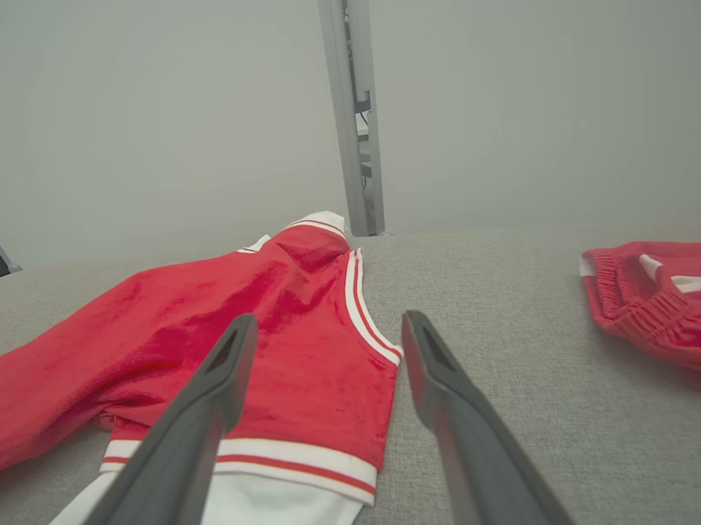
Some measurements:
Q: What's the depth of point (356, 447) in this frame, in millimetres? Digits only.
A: 170
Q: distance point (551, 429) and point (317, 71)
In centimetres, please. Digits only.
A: 61.0
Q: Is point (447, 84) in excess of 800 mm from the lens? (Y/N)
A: N
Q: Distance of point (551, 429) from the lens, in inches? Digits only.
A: 7.2
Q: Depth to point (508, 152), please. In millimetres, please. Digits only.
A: 635
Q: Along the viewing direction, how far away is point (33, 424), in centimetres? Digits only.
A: 17.8
